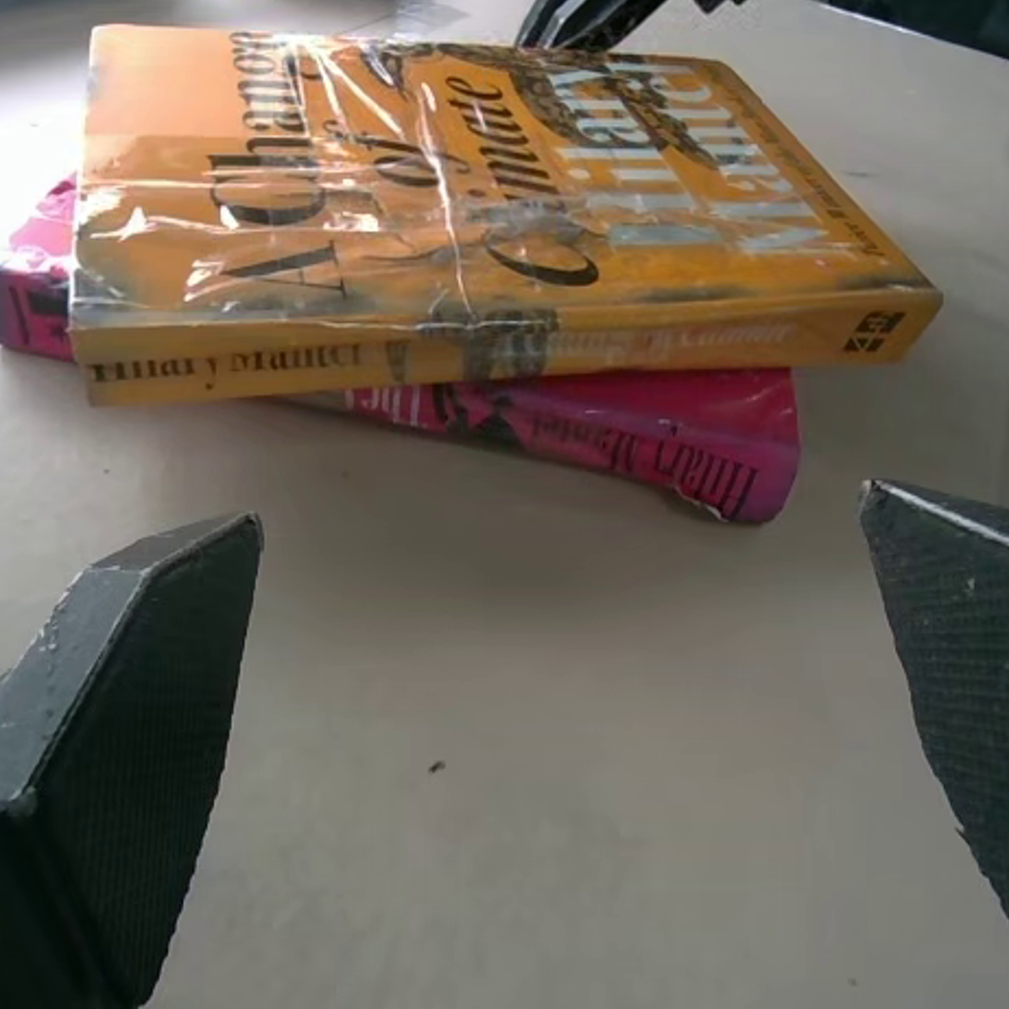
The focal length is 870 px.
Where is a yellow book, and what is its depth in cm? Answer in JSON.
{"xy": [319, 212], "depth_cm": 21.3}
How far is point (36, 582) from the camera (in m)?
0.167
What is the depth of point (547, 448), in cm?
21.6
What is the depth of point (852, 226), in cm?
24.6
